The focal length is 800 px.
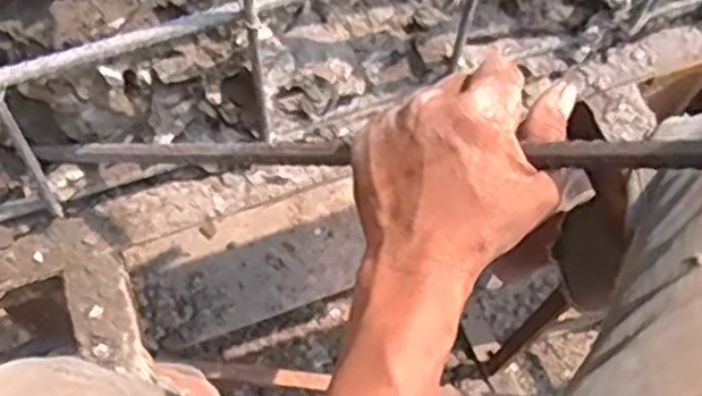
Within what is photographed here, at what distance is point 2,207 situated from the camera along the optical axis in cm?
60.0

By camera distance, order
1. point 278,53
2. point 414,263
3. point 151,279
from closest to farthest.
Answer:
point 414,263 < point 278,53 < point 151,279

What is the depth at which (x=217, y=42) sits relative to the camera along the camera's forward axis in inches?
21.65

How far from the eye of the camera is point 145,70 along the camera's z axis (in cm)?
55.4

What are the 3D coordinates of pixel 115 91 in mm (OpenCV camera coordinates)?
(-171, -77, 569)

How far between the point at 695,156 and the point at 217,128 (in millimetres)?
363

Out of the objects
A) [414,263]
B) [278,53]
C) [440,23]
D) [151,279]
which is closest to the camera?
[414,263]

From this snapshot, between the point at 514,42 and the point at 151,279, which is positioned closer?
the point at 514,42

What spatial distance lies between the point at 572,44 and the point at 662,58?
0.110m

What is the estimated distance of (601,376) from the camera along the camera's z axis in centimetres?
55.7

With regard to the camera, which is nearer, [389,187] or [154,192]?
[389,187]

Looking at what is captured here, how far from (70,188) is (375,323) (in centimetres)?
31.0

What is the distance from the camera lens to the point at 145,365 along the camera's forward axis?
61.6cm

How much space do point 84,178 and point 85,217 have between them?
0.049 meters

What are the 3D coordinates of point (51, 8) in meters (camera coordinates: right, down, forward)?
(-0.202, -0.128, 0.525)

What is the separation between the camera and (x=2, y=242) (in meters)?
0.618

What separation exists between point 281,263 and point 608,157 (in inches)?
56.04

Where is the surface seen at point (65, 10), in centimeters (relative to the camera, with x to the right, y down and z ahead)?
(-19.1, -12.6, 52.3)

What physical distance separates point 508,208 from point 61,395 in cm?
32.6

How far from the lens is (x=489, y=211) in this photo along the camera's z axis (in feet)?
1.299

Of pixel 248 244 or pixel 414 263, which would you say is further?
pixel 248 244

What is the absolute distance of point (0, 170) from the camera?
62.9cm

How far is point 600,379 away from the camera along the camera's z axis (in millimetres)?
556
